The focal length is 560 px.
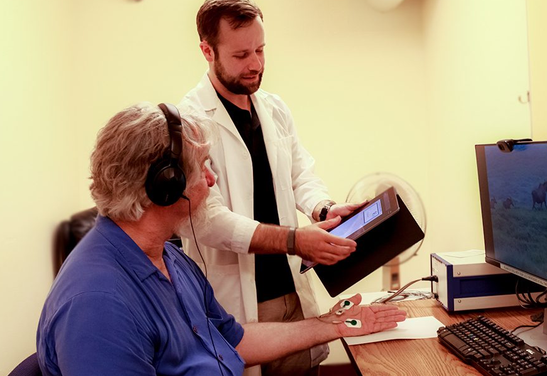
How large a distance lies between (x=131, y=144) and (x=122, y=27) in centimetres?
256

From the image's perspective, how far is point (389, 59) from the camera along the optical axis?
3.53 m

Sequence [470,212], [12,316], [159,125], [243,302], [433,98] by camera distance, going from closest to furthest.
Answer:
1. [159,125]
2. [243,302]
3. [12,316]
4. [470,212]
5. [433,98]

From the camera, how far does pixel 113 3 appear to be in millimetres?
3441

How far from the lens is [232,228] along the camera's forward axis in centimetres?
167

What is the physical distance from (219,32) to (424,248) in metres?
2.22

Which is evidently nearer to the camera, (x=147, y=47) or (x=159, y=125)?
(x=159, y=125)

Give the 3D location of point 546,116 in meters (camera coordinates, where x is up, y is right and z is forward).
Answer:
(0.25, 0.97, 1.99)

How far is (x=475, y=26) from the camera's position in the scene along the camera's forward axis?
8.92 ft

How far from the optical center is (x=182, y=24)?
347cm

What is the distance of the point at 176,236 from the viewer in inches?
107

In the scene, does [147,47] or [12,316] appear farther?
[147,47]

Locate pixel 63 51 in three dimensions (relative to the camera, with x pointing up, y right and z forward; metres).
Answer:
(0.80, -1.22, 3.26)

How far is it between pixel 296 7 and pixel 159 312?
2791mm

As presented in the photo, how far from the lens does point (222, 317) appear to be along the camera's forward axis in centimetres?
144

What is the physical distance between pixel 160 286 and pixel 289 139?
99 centimetres

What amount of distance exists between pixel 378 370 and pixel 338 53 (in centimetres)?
258

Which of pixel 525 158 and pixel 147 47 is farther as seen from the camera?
pixel 147 47

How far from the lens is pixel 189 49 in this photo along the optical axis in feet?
11.4

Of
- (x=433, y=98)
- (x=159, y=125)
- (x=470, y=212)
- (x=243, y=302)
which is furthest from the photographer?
(x=433, y=98)

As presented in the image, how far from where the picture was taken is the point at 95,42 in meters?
3.44

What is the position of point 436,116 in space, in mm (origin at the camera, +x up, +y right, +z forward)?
(429, 978, 3360)

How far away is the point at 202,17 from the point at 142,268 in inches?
41.6
